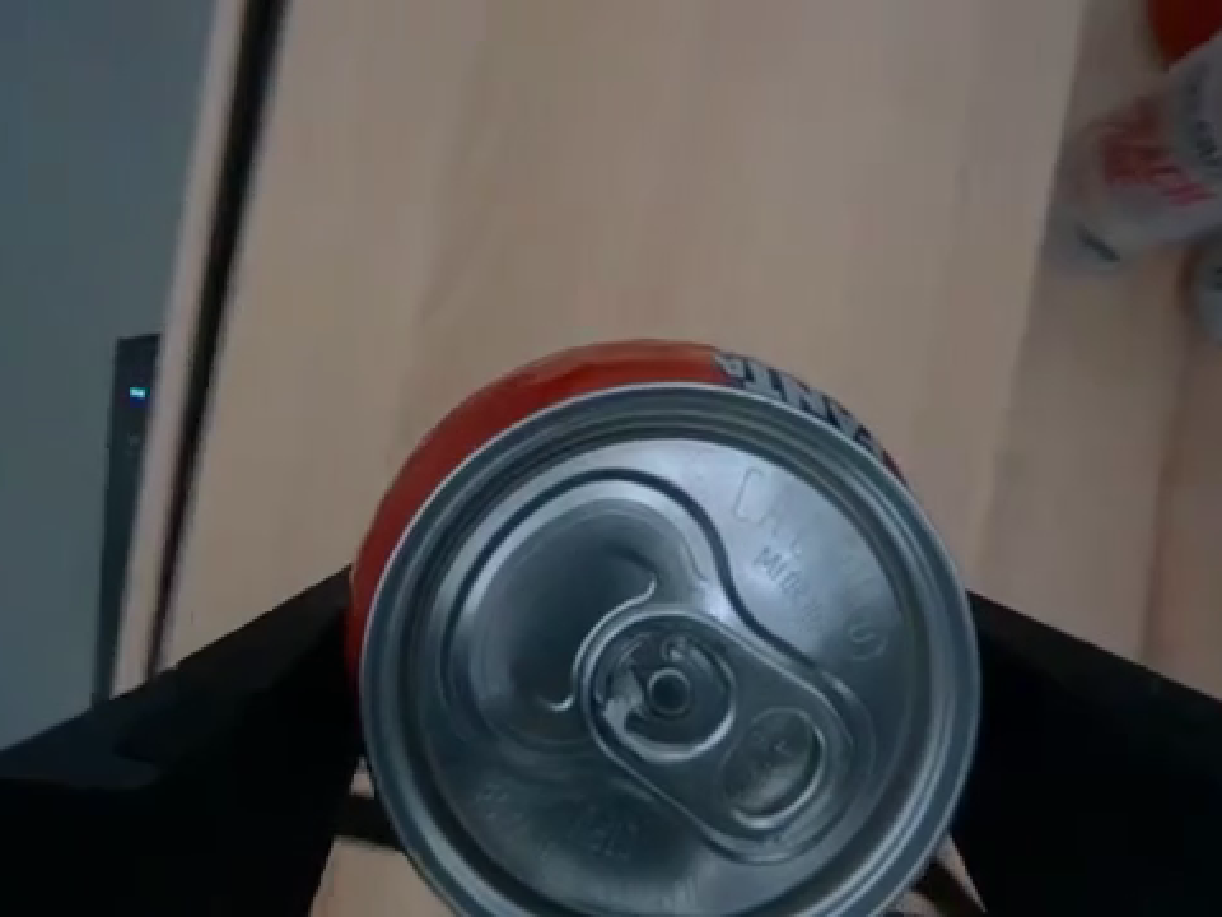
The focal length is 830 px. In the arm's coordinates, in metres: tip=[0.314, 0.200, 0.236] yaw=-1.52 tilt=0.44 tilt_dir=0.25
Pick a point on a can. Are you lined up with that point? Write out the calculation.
Can: pixel (663, 645)
Going straight down, the gripper lands at: (639, 610)
Gap right in the image ≈ 0.002 m
Gap up in the image ≈ 0.000 m
Image right, in the arm's axes = (cos(yaw), sin(yaw)) = (cos(-1.52), sin(-1.52)) = (0.051, -0.999)
Image up, in the arm's axes = (-sin(yaw), cos(yaw)) = (0.999, 0.051)
Move = gap right × image right + gap up × image up = 0.002 × (0.051, -0.999) + 0.000 × (0.999, 0.051) = (0.000, -0.002) m
Target = tip + move = (0.314, 0.200) + (0.000, -0.002) = (0.314, 0.198) m
Length of the move = √(0.000² + (-0.002)²) = 0.002 m
Lined up (within 0.02 m)? 0.002 < 0.02, so yes
